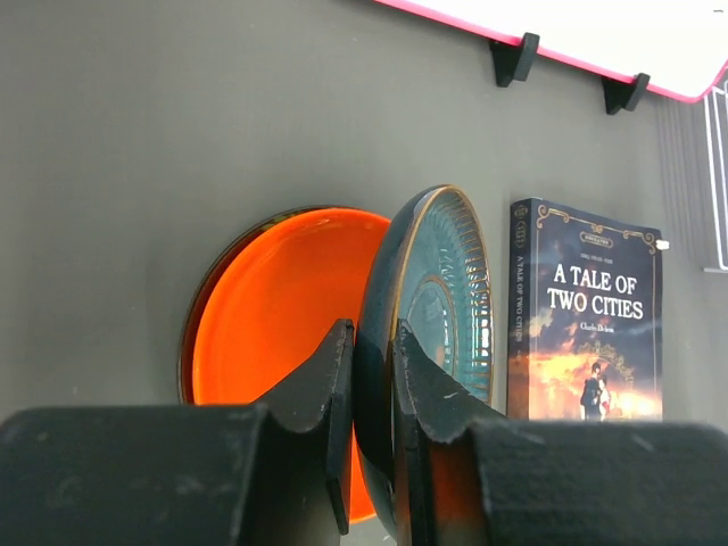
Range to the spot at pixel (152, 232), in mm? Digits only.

207

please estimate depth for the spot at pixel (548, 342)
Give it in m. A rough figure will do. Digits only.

0.31

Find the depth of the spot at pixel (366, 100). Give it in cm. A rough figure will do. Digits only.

27

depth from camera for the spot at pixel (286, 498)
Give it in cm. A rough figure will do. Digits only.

5

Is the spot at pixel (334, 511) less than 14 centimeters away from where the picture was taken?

Yes

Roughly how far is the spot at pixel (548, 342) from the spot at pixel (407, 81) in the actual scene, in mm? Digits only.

201

